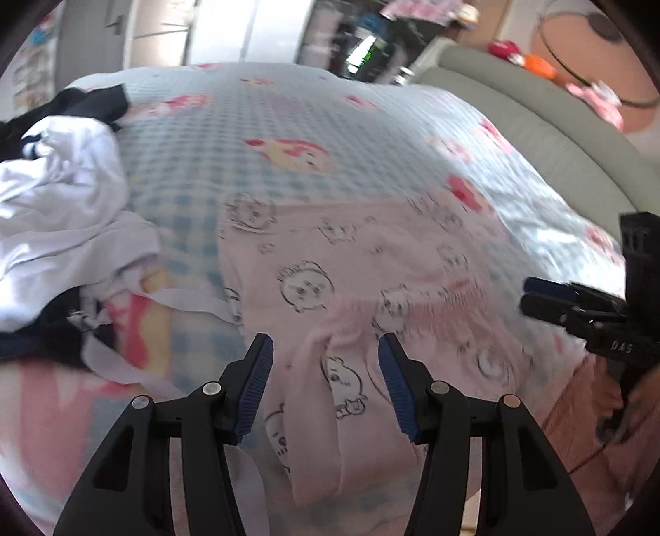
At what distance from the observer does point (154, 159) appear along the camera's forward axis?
0.840 feet

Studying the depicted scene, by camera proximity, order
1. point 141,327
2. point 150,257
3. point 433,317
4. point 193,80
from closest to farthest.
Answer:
point 141,327 < point 150,257 < point 433,317 < point 193,80

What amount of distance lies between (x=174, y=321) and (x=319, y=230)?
0.14 meters

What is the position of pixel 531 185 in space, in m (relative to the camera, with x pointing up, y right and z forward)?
(0.276, 0.657, 0.568)

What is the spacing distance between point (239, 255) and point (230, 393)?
0.425ft

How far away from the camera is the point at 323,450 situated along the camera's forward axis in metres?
0.12

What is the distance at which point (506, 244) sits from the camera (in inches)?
13.80

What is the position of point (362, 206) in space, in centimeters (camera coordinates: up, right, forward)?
(7.5, 4.4, 27.6)

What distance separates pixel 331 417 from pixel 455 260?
0.689ft

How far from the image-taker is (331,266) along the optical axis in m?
0.20

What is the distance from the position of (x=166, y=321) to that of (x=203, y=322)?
24 mm

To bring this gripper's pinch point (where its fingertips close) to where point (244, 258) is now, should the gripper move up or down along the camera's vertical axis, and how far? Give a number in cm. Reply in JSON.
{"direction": "up", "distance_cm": 4.6}

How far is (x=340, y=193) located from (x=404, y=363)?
0.761 feet

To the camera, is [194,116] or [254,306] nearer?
[254,306]

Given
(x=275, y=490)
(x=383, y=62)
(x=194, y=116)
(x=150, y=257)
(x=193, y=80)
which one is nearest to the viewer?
(x=275, y=490)

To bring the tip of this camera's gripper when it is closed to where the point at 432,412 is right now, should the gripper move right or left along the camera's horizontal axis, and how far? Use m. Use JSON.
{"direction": "right", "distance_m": 0.033}

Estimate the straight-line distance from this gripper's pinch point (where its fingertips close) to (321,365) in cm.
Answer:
2.3

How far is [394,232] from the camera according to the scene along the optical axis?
256mm

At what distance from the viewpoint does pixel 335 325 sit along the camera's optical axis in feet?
0.54

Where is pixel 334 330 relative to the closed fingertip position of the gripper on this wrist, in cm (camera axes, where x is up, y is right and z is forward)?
(-0.2, 0.7, 3.0)

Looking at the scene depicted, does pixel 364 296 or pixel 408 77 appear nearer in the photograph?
pixel 364 296

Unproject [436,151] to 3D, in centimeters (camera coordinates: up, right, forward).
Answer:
(32.1, 29.8, 57.2)

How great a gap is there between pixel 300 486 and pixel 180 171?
0.32 m

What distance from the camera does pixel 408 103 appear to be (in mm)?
786

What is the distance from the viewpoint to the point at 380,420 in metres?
0.13

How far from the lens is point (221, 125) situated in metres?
0.36

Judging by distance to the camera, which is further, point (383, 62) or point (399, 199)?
point (383, 62)
